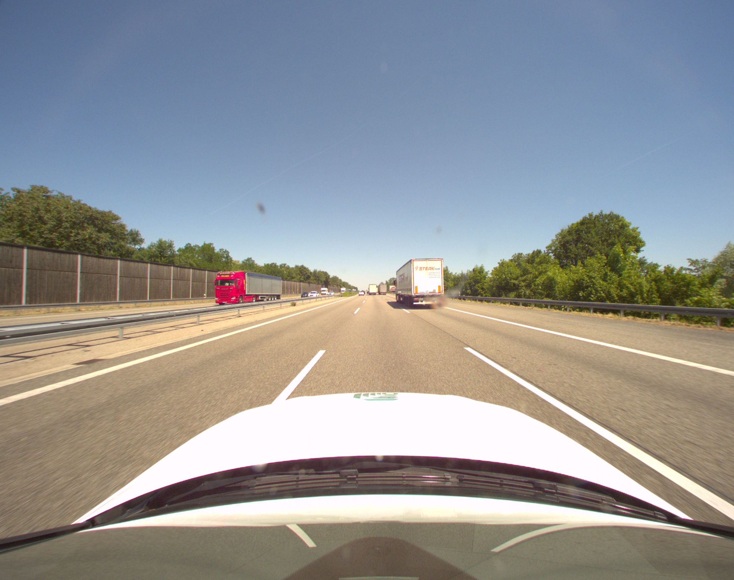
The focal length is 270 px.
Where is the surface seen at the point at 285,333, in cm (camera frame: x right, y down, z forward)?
(-315, 161, 1000)

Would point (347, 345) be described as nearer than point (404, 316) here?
Yes

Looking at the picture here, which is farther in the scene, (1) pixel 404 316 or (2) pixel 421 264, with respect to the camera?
(2) pixel 421 264

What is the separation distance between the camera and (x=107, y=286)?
95.2 ft

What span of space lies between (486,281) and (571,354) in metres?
40.6

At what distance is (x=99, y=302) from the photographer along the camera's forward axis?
2594 centimetres

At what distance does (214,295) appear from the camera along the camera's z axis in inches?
1923

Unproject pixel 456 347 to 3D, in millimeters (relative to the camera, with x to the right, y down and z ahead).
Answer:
(2211, 1524, 7153)

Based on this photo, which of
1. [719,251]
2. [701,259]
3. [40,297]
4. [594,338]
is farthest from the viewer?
[701,259]

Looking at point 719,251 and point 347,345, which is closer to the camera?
point 347,345

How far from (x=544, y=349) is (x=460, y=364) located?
2943mm

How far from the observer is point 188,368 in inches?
219

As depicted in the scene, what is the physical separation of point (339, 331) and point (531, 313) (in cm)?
1299

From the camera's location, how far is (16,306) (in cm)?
2000

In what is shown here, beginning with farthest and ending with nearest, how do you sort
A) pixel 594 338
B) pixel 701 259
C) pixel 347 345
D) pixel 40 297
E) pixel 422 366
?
pixel 701 259 → pixel 40 297 → pixel 594 338 → pixel 347 345 → pixel 422 366

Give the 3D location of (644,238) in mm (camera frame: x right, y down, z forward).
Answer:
(53075, -9515, 53406)

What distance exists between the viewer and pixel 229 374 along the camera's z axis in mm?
5104

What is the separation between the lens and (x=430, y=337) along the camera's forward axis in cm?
874

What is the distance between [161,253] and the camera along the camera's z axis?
4023 cm

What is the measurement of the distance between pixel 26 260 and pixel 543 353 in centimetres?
3586

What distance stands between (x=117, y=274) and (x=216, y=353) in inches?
1329

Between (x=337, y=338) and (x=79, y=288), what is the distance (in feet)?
106

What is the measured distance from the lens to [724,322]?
1256 centimetres
